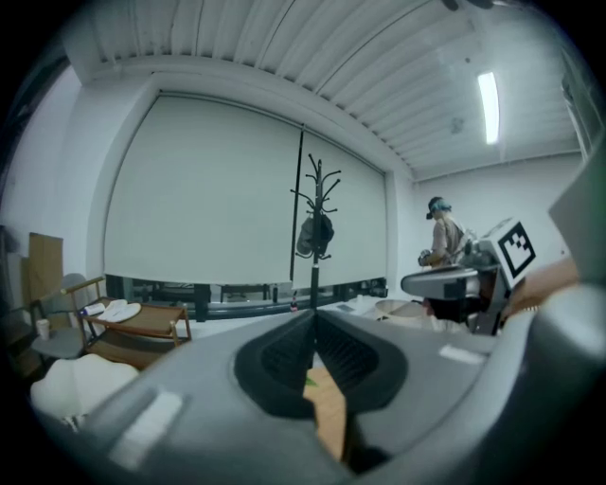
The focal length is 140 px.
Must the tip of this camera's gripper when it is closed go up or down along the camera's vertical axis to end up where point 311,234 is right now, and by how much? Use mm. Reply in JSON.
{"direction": "up", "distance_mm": 73}

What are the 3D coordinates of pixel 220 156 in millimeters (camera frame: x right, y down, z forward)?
(-784, -708, 1035)

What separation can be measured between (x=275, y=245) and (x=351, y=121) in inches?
73.55

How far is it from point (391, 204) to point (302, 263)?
6.124ft

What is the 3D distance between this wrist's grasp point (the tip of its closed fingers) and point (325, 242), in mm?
819

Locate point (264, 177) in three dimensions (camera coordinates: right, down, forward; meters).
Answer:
(-0.420, -0.560, 1.247)

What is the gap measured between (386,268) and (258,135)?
256.0 cm

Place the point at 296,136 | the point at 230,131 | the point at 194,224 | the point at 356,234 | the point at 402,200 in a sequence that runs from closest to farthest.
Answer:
the point at 194,224, the point at 230,131, the point at 296,136, the point at 356,234, the point at 402,200

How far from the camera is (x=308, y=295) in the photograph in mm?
1676

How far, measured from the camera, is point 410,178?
2.515 m

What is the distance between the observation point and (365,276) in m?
1.906

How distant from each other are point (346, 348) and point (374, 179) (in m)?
2.580

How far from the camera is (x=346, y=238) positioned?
5.676ft

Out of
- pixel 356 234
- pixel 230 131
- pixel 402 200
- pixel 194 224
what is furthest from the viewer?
pixel 402 200

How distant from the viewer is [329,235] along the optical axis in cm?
92.3

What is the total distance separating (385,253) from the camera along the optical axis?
2.210m

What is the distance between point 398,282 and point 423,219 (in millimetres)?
1537

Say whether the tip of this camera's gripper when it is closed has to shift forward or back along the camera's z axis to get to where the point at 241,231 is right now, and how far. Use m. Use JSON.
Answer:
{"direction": "forward", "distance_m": 1.021}

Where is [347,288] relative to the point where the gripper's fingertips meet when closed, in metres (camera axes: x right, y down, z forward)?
(0.492, 0.613, 1.655)

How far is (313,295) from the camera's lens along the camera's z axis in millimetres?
882

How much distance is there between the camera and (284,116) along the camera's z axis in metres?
1.337

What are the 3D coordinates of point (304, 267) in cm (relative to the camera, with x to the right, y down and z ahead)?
(-5.1, 30.5, 141.4)

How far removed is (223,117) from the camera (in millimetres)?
1027

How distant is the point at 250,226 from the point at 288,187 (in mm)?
546

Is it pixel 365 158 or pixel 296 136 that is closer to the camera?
pixel 296 136

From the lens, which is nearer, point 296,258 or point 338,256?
point 296,258
